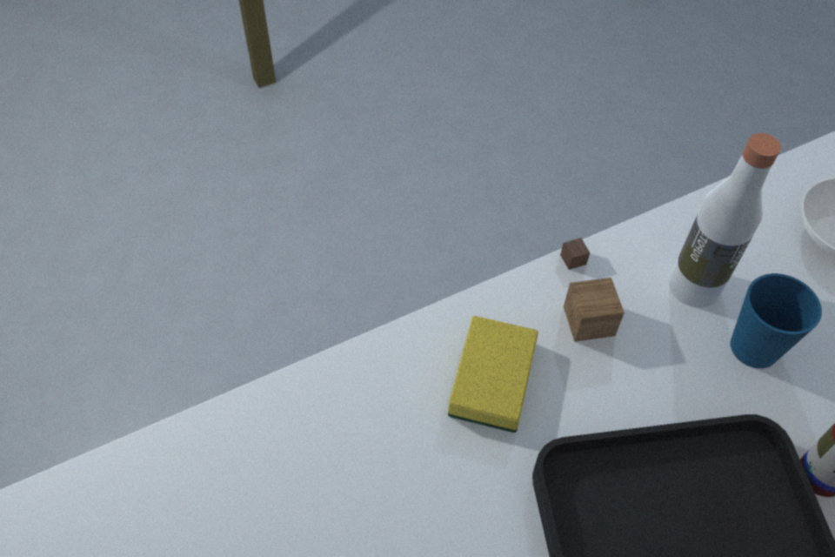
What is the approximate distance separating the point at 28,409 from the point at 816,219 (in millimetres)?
1404

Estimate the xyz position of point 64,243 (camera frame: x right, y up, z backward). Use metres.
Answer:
(-0.776, 0.078, -1.841)

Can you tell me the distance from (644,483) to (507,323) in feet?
0.704

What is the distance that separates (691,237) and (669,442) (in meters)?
0.219

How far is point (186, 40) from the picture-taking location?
2.247m

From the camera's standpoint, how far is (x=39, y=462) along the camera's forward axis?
154.3 cm

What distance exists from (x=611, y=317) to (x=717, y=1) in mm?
1819

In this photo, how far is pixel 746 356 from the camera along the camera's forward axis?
898 millimetres

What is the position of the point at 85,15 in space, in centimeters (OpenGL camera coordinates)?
(-91.4, 72.4, -230.3)

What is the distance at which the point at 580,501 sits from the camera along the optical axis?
816mm

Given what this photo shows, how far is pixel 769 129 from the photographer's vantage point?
2081 millimetres

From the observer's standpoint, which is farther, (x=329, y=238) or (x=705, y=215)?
(x=329, y=238)

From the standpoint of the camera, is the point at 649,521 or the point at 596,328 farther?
the point at 596,328

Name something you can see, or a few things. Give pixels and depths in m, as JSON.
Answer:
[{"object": "cube", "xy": [575, 253], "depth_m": 0.967}, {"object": "cup", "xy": [778, 311], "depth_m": 0.904}]

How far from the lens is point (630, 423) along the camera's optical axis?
34.20 inches

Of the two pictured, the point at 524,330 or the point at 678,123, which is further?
the point at 678,123

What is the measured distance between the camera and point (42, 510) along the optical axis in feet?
2.644

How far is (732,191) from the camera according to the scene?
82.4 cm
